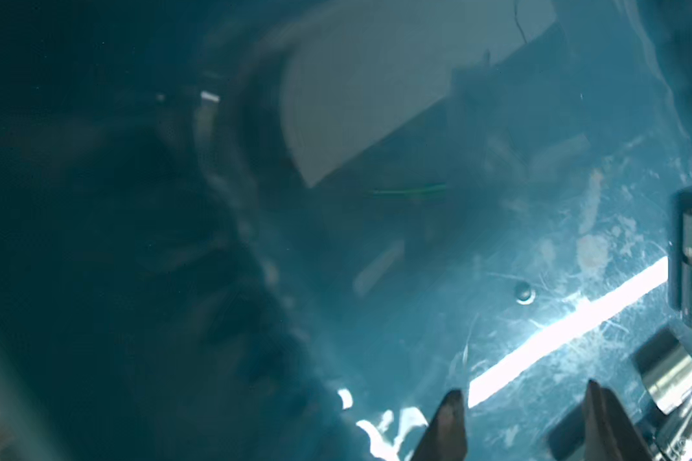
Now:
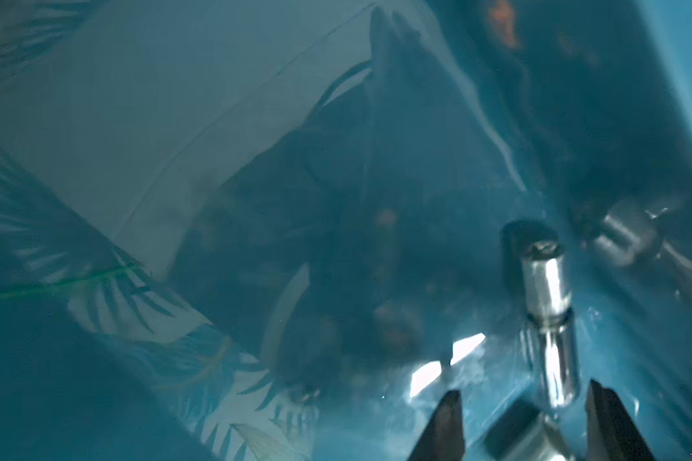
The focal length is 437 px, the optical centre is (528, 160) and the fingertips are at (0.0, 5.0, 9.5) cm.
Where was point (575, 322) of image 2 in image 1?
out of view
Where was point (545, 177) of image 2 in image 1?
out of view
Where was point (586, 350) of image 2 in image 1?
out of view
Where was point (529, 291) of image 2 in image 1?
[687, 240]
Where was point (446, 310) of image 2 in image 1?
[624, 249]
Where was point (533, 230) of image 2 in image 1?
[691, 200]
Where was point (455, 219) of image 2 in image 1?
[639, 184]
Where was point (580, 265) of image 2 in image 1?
out of view
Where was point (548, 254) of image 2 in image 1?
out of view
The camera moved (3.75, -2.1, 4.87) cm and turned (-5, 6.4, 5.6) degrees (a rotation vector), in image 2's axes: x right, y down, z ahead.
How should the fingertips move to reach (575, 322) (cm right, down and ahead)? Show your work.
Match in image 1: out of view, so can't triangulate
Estimated depth ≈ 10.6 cm
Right of the camera ≈ 1.2 cm
Down from the camera ≈ 3.7 cm
From the fingertips = (right, down, depth) - fingertips = (1.2, 3.7, 10.6) - (0.0, 5.0, 9.5) = (1.2, -1.3, 1.1) cm
Between the fingers? no
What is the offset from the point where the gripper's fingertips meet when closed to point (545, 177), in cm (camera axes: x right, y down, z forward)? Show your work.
Match in image 1: out of view, so can't triangulate
Estimated depth ≈ 9.8 cm
Right of the camera = (x - centre x) · depth / focal length = (545 - 528) · 9.8 / 437 = 0.4 cm
Down from the camera = (y - centre y) · depth / focal length = (177 - 160) · 9.8 / 437 = 0.4 cm
From the fingertips = (right, down, depth) - fingertips = (0.4, 0.4, 9.8) - (0.0, 5.0, 9.5) = (0.4, -4.6, 0.3) cm
Between the fingers? no
